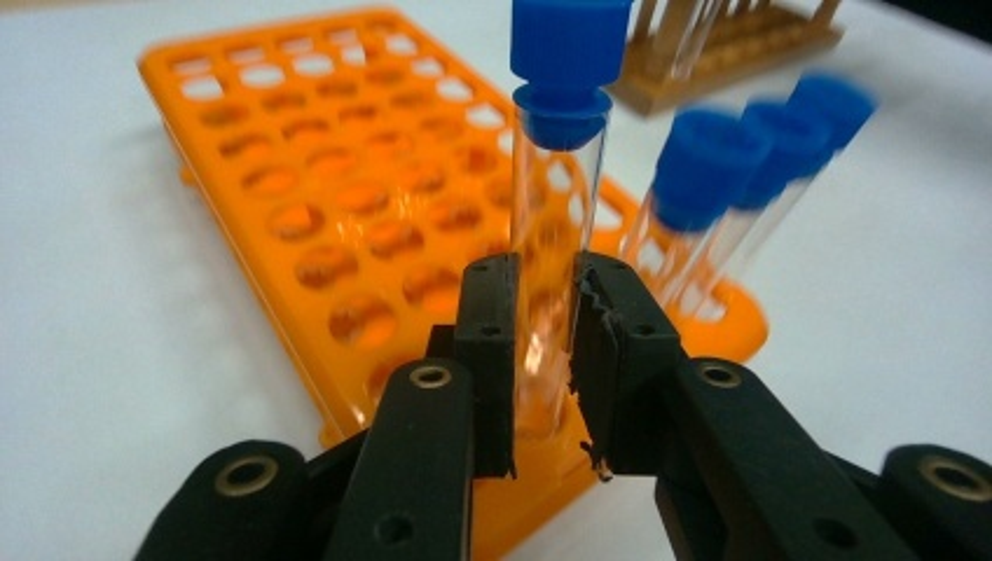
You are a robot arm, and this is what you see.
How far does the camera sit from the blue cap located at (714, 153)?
8.1 centimeters.
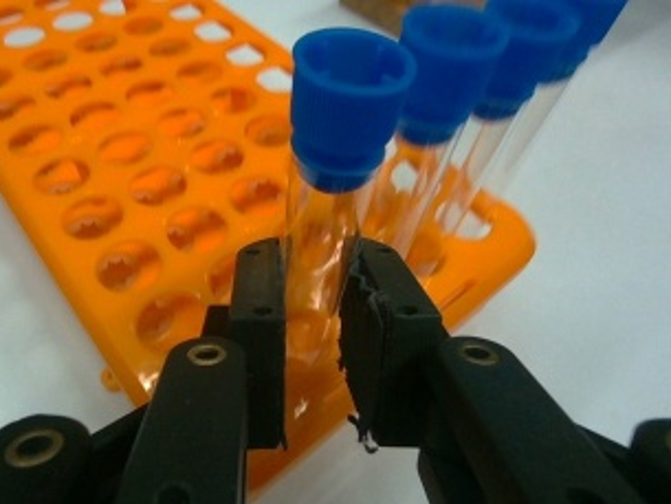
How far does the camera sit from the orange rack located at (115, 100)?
17.7 centimeters.
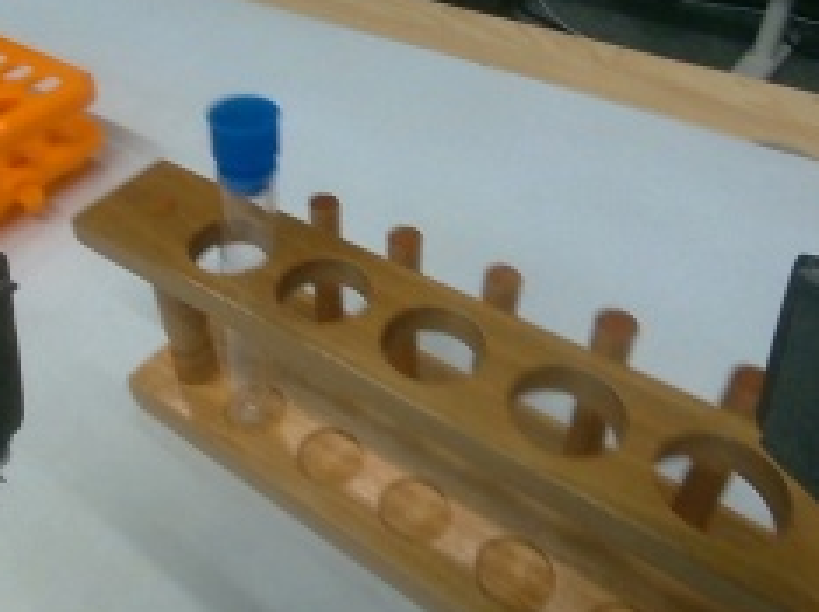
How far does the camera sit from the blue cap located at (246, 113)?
16.9 centimeters.
